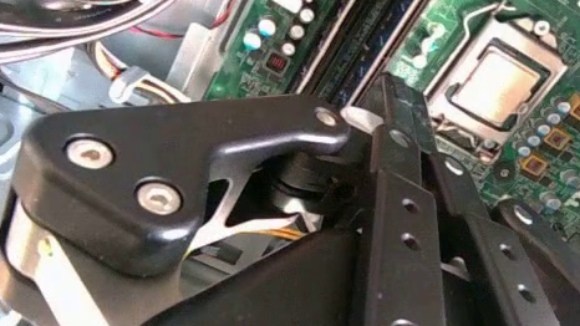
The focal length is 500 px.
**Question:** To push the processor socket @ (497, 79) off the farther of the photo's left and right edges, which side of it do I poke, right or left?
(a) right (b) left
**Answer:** (a)

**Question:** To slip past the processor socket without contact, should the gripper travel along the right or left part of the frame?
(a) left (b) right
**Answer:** (a)

